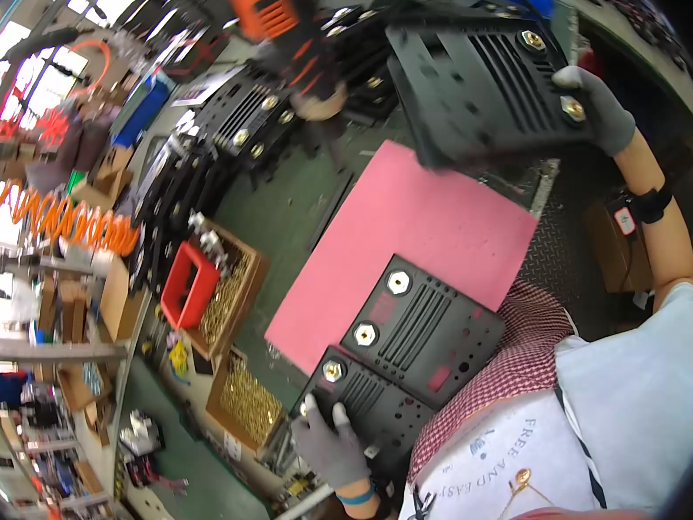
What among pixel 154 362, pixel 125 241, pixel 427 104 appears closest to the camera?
pixel 427 104

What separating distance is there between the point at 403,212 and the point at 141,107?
3.059ft

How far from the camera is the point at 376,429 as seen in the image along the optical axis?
0.350 meters

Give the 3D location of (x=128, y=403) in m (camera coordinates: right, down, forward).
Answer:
(-0.681, 0.464, 0.555)

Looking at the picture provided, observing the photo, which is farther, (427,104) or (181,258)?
(181,258)

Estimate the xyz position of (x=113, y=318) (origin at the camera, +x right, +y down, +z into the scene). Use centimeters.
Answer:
(-64.4, 16.7, 53.3)

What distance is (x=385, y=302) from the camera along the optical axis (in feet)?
1.203

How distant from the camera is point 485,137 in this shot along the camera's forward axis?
0.613 feet

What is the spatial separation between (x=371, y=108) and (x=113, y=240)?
53.0 centimetres

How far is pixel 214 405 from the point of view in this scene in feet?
1.652

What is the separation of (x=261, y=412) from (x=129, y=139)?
100.4cm

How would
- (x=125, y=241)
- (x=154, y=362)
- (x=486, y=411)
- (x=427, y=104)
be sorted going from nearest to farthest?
(x=427, y=104)
(x=486, y=411)
(x=125, y=241)
(x=154, y=362)

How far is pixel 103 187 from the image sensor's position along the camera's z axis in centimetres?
65.0

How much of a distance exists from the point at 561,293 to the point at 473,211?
908mm

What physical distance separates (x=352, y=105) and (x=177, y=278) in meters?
0.452

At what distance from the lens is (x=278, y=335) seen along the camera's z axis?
0.417 metres

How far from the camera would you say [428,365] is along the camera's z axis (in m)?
0.341

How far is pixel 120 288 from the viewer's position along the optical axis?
530 millimetres

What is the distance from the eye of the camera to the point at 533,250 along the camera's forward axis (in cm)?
94.1

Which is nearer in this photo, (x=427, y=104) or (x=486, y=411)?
(x=427, y=104)

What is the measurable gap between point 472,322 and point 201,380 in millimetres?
637

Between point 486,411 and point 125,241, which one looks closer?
point 486,411

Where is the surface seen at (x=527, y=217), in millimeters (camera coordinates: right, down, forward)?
(273, -62, 337)
